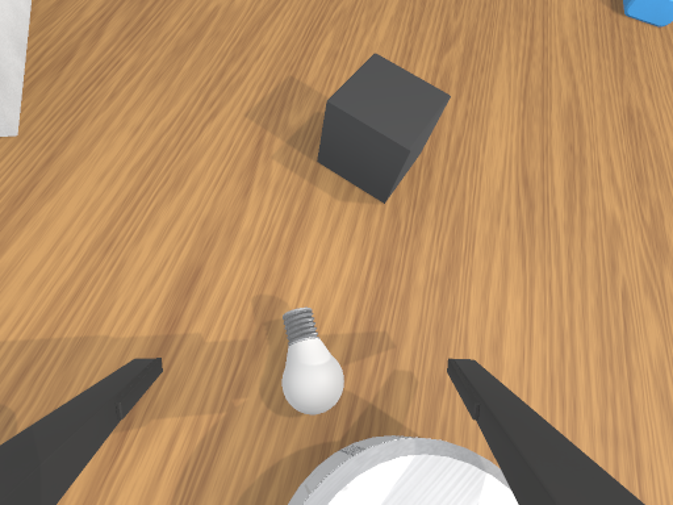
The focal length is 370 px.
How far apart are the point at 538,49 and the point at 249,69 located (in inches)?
7.93

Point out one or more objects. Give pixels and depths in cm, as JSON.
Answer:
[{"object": "bulb", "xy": [309, 366], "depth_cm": 12.2}, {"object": "block", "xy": [379, 125], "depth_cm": 14.7}]

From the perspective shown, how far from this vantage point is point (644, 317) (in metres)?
0.17

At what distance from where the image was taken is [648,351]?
6.58 inches

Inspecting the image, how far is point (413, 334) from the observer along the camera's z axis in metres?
0.15

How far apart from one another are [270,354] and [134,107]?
14.1cm

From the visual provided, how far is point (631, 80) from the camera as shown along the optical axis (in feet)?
0.84

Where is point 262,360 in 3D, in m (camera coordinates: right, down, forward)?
(-0.028, 0.042, 0.140)

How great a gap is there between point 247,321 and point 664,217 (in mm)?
232

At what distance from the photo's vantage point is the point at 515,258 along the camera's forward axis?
178 millimetres

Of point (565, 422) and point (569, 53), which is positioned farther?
point (569, 53)

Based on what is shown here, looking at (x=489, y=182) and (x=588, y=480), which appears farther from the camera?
(x=489, y=182)

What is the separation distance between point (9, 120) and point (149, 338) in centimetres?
11.9

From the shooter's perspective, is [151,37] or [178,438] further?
[151,37]

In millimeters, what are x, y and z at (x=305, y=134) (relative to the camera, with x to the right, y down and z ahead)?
(-16, -62, 191)

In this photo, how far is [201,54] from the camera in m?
0.20

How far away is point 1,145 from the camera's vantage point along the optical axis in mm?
162

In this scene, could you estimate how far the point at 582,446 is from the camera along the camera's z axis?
14.5 cm
